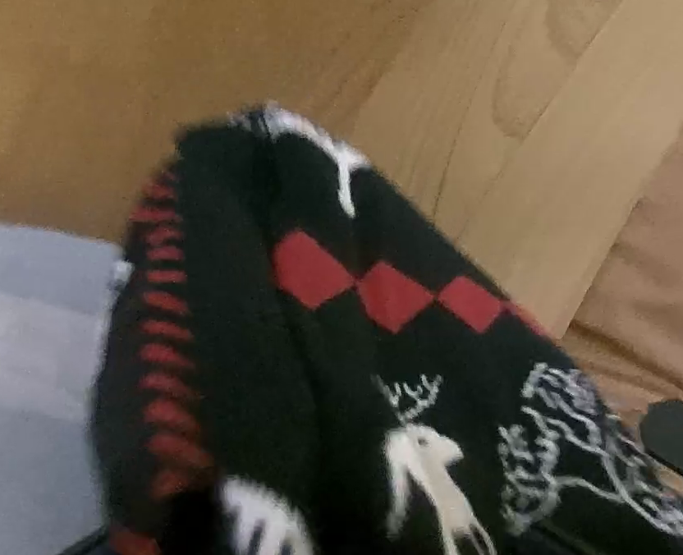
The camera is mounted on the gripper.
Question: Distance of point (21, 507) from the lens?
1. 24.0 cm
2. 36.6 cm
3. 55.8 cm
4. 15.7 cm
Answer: 4

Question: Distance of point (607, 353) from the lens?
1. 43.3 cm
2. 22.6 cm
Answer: 1

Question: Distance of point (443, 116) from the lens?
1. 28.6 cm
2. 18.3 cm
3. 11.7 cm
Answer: 1

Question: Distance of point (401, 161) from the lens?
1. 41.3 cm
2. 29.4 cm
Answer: 2

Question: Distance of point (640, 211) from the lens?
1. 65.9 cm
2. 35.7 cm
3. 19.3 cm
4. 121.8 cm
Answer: 2

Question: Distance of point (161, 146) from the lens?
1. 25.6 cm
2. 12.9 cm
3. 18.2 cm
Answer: 1

